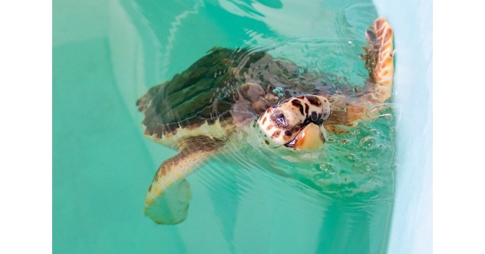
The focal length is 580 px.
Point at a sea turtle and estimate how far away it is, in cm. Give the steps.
Pixel: (254, 107)
Endpoints: (156, 141), (393, 59)
Size in the image = √((393 - 156)² + (141 - 59)²) = 251 px
Physical size ≈ 60.0 cm
Distance = focal length · physical size / size in the image = 580 · 60.0 / 251 = 138.6 cm
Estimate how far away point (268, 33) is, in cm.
161.7
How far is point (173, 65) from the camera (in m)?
1.60
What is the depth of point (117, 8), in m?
1.67
